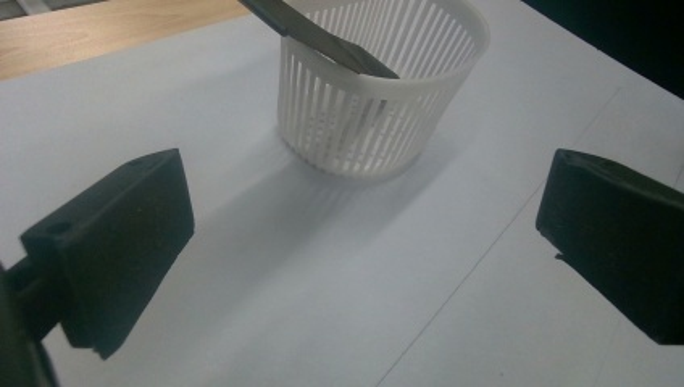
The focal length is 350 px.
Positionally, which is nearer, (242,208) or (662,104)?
(242,208)

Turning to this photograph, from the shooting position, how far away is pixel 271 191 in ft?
0.761

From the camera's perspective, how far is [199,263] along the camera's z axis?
0.639ft

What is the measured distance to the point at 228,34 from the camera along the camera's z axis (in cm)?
31.3

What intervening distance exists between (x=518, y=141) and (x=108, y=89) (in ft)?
1.106

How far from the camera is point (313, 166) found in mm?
250

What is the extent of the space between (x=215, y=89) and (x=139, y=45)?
0.245 ft

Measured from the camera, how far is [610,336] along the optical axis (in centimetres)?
22.7

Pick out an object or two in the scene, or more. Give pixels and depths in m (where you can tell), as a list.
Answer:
- comb (323, 41)
- basket (379, 97): 0.179 m

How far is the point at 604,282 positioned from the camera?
0.071 meters

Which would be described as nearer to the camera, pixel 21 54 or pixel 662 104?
pixel 21 54

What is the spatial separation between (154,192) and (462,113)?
30.2cm

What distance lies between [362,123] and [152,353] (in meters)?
0.158

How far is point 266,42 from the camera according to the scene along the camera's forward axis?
1.044ft

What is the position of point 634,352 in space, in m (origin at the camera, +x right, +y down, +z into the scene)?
(0.189, 0.102, 0.224)

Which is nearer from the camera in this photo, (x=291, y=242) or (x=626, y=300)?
(x=626, y=300)

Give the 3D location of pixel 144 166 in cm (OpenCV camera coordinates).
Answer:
(-4.1, -0.6, 7.2)

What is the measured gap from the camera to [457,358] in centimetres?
19.7
